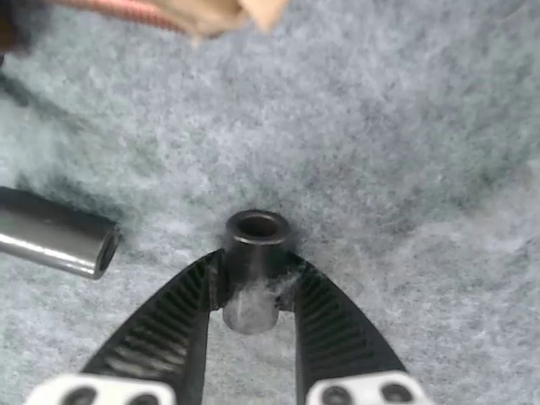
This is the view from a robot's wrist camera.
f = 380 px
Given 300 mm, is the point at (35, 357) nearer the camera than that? Yes
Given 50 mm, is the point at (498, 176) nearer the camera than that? No
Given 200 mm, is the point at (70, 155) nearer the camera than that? Yes
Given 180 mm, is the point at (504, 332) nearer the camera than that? Yes
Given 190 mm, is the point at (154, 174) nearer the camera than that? Yes
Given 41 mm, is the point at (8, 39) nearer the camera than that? No
